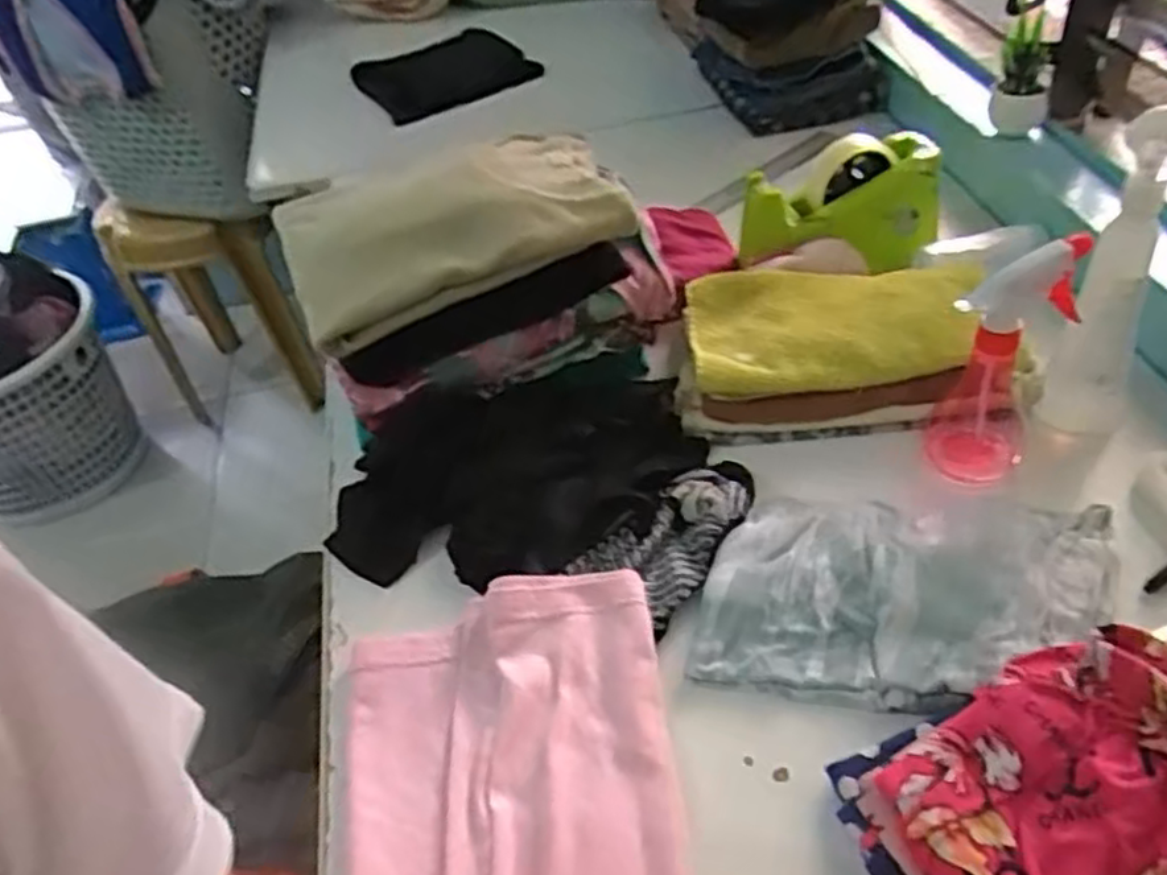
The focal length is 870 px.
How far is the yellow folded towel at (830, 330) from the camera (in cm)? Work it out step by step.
Edge pixels: (685, 334), (976, 327)
Real size ≈ 24.4 cm
Apparent size = sqrt((976 - 685)^2 + (334 - 327)^2) = 291 px
Distance = focal length * real size / apparent size = 870 * 24.4 / 291 = 72.9 cm
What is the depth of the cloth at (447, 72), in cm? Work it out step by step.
Edge pixels: (368, 98), (523, 51)
Real size ≈ 22.4 cm
Apparent size = sqrt((523 - 368)^2 + (98 - 51)^2) = 162 px
Distance = focal length * real size / apparent size = 870 * 22.4 / 162 = 120.3 cm
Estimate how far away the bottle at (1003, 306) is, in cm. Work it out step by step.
Edge pixels: (1071, 235), (964, 484)
Real size ≈ 19.4 cm
Apparent size = sqrt((1071 - 964)^2 + (484 - 235)^2) = 271 px
Distance = focal length * real size / apparent size = 870 * 19.4 / 271 = 62.3 cm
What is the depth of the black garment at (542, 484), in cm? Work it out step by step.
Edge pixels: (338, 503), (707, 460)
Real size ≈ 28.5 cm
Apparent size = sqrt((707 - 338)^2 + (503 - 460)^2) = 371 px
Distance = focal length * real size / apparent size = 870 * 28.5 / 371 = 66.8 cm
